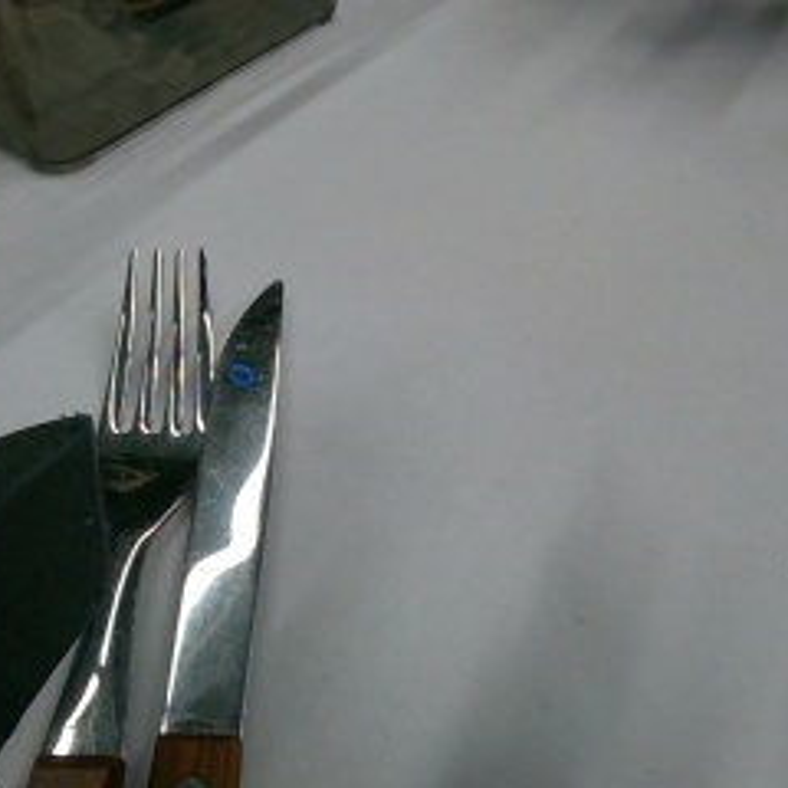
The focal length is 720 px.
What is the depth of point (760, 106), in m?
0.277
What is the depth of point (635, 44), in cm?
30.2
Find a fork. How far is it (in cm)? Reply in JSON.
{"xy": [152, 428], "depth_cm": 15.4}
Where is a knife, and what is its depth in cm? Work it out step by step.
Position in the image: (224, 523)
Opposite edges: (193, 532), (261, 541)
Span in the image = √((261 - 193)² + (541 - 532)²) = 69 px
Physical span ≈ 1.3 cm
Depth = focal length · physical span / span in the image = 720 · 1.3 / 69 = 13.6 cm
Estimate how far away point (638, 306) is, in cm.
19.7
